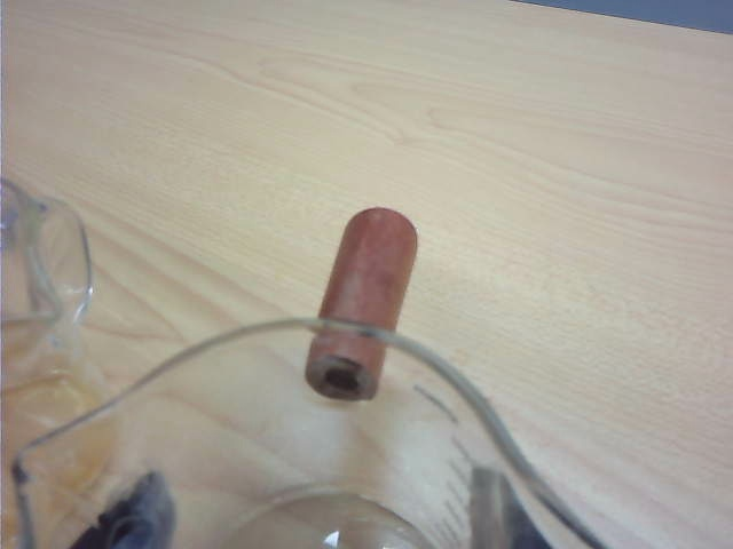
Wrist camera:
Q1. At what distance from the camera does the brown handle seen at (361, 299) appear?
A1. 4.0 inches.

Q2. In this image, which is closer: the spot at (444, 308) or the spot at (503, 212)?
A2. The spot at (444, 308).

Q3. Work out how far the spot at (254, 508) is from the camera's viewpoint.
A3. 4.5 inches.

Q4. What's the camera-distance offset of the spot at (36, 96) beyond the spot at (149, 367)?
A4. 5.3 inches.

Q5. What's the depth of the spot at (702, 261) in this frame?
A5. 7.0 inches.

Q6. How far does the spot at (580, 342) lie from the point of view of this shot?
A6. 5.9 inches.

